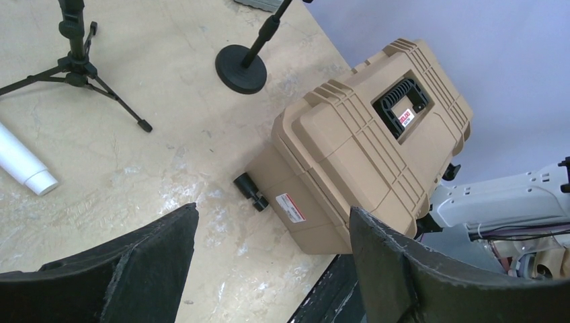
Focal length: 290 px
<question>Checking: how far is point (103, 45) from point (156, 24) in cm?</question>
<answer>10.8 cm.</answer>
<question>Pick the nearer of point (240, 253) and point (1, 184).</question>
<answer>Point (1, 184).</answer>
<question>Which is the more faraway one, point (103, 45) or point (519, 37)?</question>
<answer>Point (519, 37).</answer>
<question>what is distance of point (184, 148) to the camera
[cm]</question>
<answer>48.2 cm.</answer>
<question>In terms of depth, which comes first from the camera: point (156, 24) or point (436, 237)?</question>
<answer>Point (156, 24).</answer>
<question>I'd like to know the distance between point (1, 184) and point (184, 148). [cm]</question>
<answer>22.6 cm.</answer>
